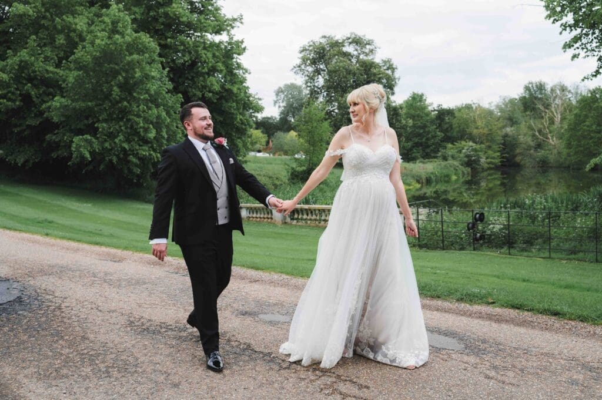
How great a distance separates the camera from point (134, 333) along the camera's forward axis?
17.5ft

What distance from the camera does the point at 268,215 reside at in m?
22.3

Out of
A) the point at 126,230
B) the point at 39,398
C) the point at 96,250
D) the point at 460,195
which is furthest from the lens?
the point at 460,195

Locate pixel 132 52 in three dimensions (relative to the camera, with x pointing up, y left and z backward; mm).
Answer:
(7106, 8111, -25203)

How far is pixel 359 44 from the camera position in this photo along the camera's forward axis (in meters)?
52.2

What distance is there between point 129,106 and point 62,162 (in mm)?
9310

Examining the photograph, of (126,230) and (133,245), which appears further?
(126,230)

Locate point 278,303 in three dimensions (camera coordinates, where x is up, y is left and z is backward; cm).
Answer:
(-134, 29, -676)

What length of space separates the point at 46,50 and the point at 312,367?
27.3 meters

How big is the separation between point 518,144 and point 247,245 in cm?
6387

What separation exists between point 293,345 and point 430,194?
34878 mm

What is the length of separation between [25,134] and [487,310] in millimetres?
28260

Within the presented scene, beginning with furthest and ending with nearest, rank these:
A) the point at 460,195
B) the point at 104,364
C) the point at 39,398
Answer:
the point at 460,195 > the point at 104,364 > the point at 39,398

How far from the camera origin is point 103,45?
24.4 m

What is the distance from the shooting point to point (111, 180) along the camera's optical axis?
29.4 m

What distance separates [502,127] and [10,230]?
7264cm

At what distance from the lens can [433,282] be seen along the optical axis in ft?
26.3

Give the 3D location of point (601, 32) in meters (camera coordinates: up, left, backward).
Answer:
(5.00, -8.93, -15.58)

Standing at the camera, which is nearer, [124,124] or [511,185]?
[124,124]

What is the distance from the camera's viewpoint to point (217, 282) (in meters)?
4.87

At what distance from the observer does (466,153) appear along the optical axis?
63.7 m

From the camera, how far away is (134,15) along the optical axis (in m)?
28.1

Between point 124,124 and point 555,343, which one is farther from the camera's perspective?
point 124,124
